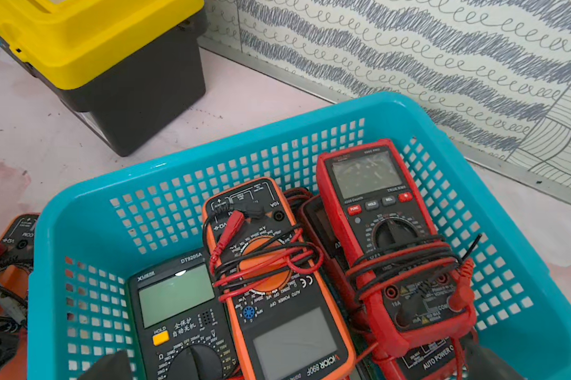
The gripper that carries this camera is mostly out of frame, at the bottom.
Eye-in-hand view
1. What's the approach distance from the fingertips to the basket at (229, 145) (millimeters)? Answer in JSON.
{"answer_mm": 234}
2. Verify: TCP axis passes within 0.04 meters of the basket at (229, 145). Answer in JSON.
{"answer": false}
